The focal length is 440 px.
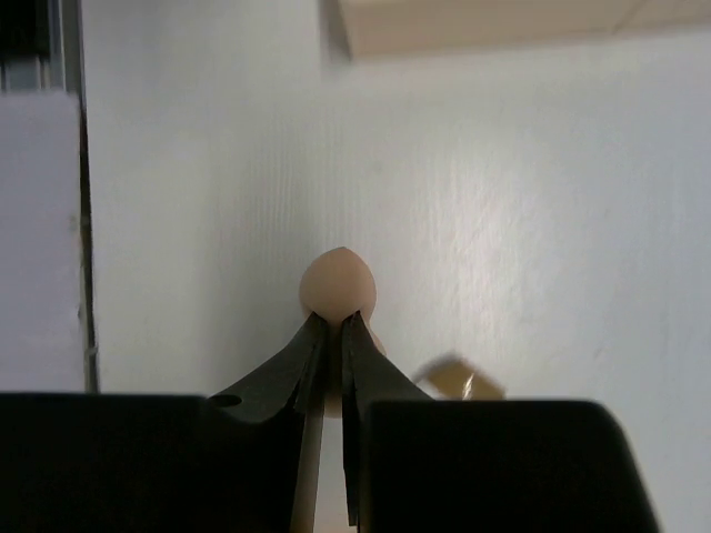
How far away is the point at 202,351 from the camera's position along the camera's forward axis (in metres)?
0.30

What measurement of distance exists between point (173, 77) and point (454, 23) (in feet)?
0.61

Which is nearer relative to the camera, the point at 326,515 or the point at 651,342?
the point at 651,342

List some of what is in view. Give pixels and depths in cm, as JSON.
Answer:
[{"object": "beige egg-shaped sponge", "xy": [337, 283], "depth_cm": 13.6}]

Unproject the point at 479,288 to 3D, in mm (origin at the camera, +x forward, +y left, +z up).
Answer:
(280, -80, -10)

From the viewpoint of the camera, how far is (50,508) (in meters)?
0.03

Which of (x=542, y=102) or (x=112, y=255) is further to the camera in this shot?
(x=112, y=255)

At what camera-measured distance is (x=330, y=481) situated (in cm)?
29.4

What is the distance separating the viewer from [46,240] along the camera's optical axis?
0.30 meters

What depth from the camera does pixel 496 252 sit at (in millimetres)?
279

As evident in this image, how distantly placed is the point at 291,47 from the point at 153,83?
0.10m

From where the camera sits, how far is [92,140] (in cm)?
29.9

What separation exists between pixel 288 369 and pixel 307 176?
0.21 m

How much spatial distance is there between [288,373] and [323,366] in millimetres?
30

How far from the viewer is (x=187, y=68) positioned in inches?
11.48

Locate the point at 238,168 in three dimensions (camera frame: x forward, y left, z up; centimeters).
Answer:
(29.1, 7.9, 7.0)

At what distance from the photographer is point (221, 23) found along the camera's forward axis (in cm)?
28.8
